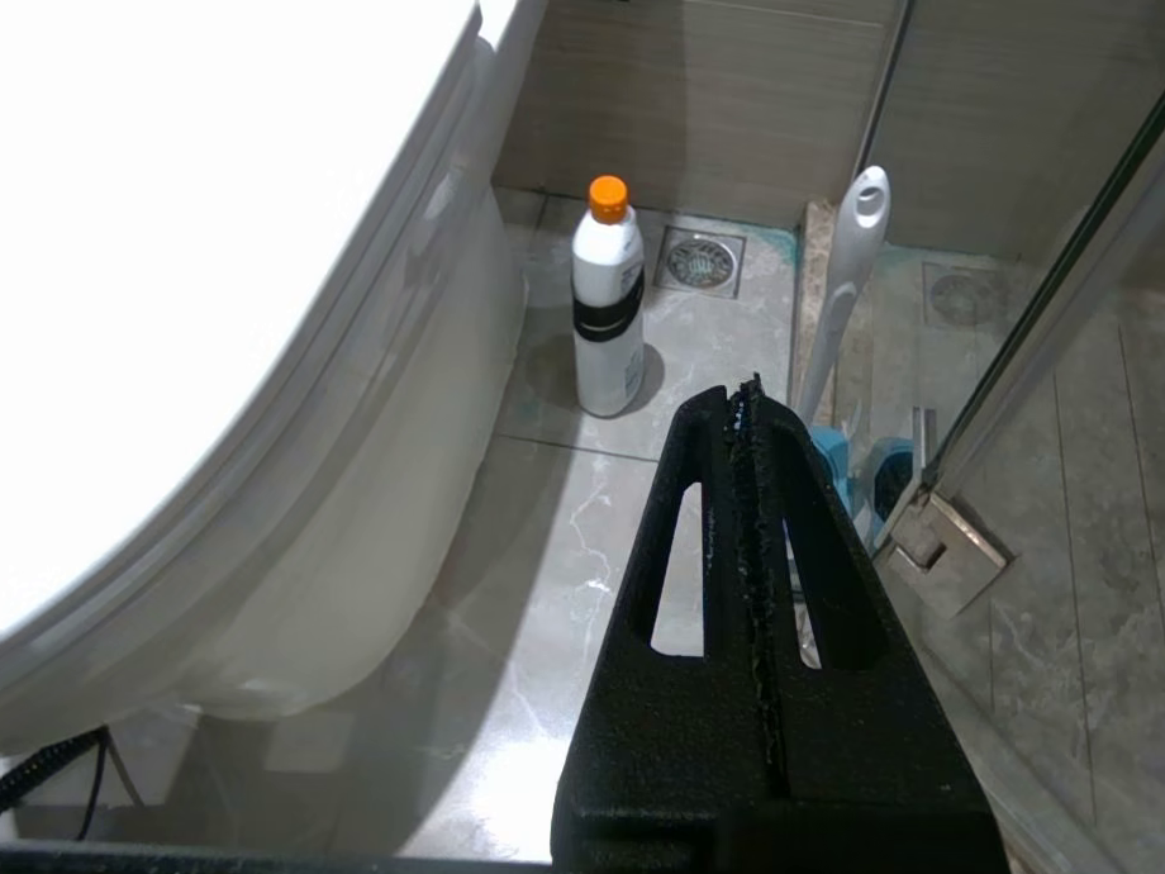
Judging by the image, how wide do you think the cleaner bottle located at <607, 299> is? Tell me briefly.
That'd be about 2.5 inches.
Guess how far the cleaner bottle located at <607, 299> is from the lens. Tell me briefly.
About 26.8 inches from the camera.
